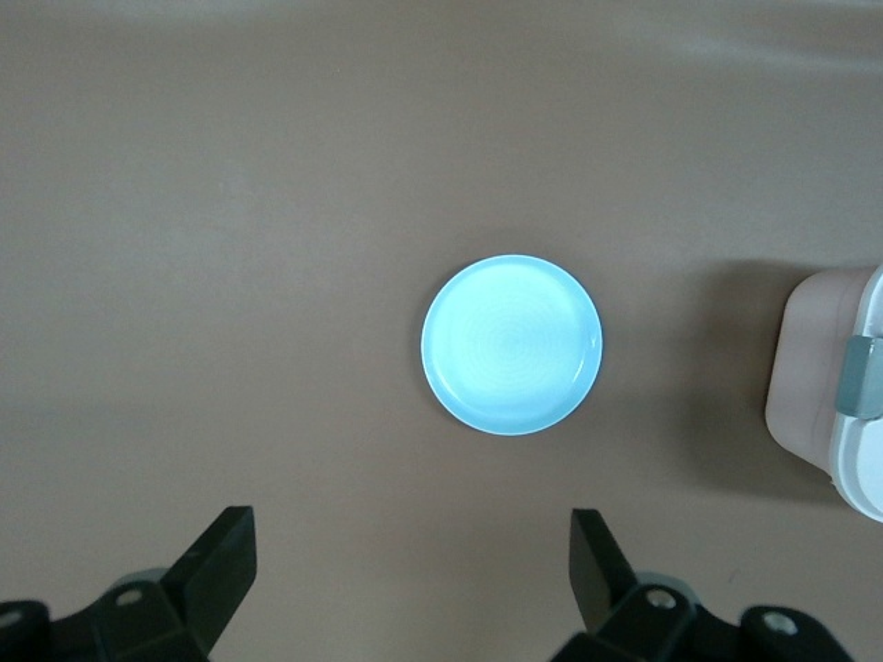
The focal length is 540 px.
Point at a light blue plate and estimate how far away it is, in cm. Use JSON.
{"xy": [511, 348], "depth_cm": 56.3}
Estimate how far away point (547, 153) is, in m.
0.549
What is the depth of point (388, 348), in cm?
56.3
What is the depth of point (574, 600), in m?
0.598
